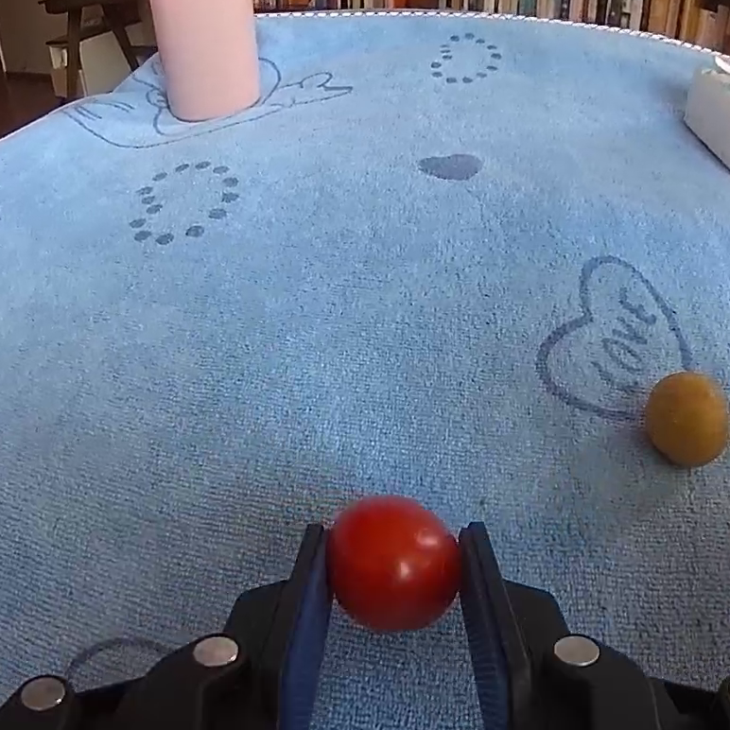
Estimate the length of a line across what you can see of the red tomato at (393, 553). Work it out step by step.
Real span ≈ 2.7 cm
Edges: (393, 495), (393, 632)
Span in pixels = 632 - 495 = 137 px
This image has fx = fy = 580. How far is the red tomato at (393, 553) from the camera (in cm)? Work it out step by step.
Distance = focal length × real span / span in pixels = 580 × 2.7 / 137 = 11.4 cm
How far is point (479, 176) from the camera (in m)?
0.259
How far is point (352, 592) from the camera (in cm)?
10.6
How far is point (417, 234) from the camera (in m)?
0.228
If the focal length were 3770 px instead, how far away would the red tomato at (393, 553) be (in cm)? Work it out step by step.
Distance = focal length × real span / span in pixels = 3770 × 2.7 / 137 = 74.3 cm
